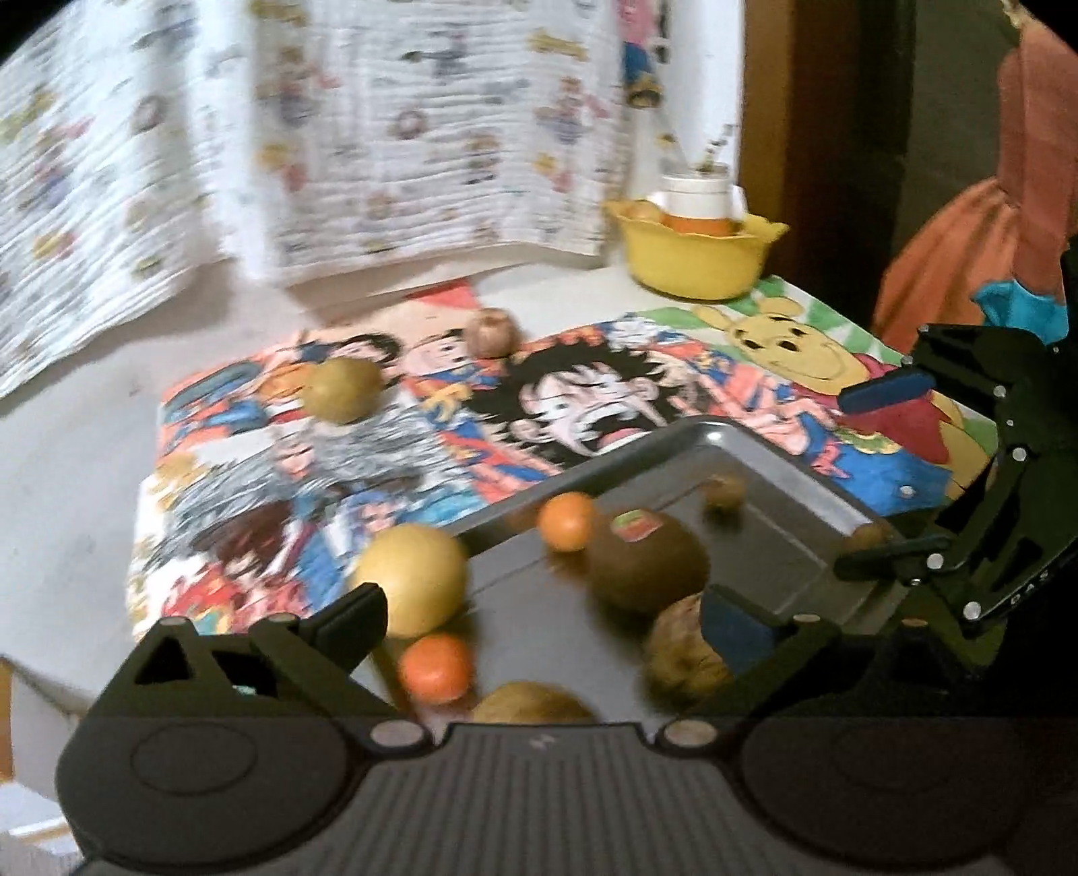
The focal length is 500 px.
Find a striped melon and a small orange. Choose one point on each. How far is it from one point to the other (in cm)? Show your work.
Striped melon: pixel (681, 651), depth ~ 19.3 cm
Small orange: pixel (566, 521), depth ~ 26.8 cm
Gap across the image ~ 6.5 cm
Depth gap = 26.8 - 19.3 = 7.5 cm
Straight-line distance = sqrt(gap across the image**2 + depth gap**2) = sqrt(6.5**2 + 7.5**2) = 9.9 cm
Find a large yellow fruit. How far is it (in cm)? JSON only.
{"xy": [411, 578], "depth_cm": 22.3}
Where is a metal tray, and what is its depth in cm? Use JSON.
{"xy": [786, 528], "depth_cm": 29.3}
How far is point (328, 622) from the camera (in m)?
0.105
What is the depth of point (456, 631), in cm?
24.6
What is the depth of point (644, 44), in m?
0.459
